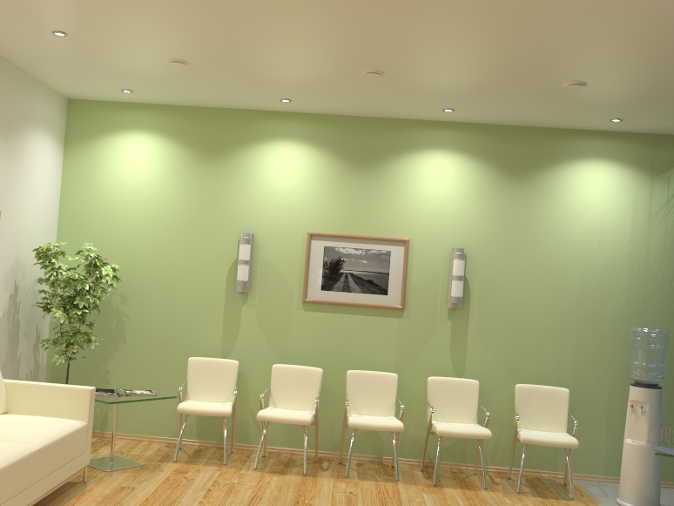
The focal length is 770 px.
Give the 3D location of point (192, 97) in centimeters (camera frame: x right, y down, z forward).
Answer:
(-137, -148, 728)

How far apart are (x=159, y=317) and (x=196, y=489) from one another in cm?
212

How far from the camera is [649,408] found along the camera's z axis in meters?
6.53

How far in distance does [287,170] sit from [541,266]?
263 cm

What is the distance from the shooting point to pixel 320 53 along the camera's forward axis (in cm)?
564

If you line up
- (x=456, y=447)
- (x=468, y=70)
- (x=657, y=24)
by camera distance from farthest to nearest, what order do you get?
(x=456, y=447) → (x=468, y=70) → (x=657, y=24)

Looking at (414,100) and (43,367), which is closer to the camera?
(414,100)

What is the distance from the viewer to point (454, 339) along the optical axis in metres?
7.52

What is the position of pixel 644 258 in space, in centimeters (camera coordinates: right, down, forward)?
(294, 5, 751)

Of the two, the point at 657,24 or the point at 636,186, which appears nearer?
the point at 657,24

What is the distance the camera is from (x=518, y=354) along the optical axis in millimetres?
7500

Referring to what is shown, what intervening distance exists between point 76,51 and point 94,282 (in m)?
2.16

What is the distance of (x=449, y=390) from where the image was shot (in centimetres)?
732

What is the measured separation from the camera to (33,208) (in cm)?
705

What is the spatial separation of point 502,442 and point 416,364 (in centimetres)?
111

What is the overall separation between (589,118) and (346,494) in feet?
13.0

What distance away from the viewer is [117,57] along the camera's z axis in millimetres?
6071

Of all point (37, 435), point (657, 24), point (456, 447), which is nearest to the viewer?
point (657, 24)

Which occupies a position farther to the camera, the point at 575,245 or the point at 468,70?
the point at 575,245

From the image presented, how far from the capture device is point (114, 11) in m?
5.01

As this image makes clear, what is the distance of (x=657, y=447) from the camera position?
6049 mm

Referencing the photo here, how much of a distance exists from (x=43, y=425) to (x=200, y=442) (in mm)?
2309

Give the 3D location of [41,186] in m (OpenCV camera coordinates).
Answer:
(-2.79, -0.63, 7.20)
